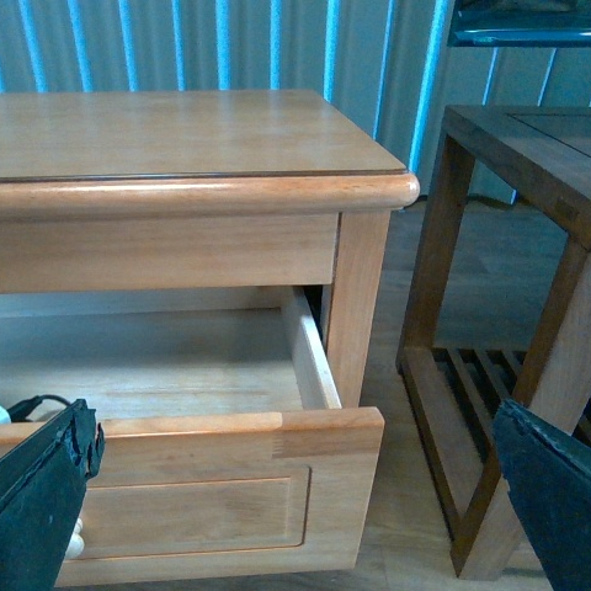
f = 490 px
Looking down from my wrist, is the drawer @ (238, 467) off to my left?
yep

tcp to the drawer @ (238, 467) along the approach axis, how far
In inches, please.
Approx. 4.8 inches.

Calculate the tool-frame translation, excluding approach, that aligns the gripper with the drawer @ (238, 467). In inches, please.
Left by 0.4 inches, then down by 6.1 inches.

